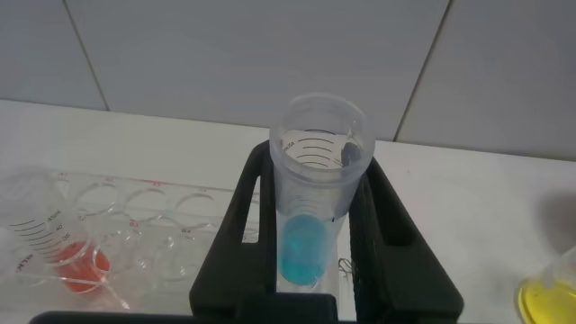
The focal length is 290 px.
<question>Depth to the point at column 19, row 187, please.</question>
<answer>Maybe 15.2 centimetres.</answer>
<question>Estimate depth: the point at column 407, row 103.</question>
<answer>Approximately 35.9 centimetres.</answer>
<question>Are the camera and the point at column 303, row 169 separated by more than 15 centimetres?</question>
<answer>No</answer>
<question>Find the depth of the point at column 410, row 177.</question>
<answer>It's about 34.9 centimetres away.</answer>
